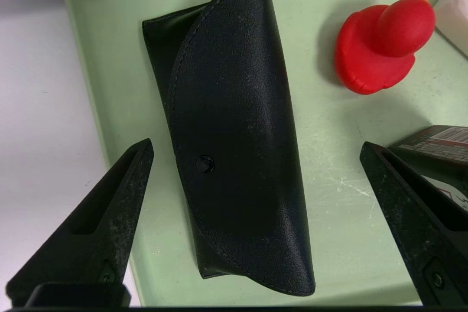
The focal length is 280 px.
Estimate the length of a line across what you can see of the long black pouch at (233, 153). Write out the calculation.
True size ≈ 6.5 cm
Endpoints: (178, 166), (296, 139)
Size in pixels = sqrt((296 - 178)^2 + (166 - 139)^2) = 121 px
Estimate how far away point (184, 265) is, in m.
0.191
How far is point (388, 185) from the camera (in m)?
0.099
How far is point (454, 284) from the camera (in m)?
0.069
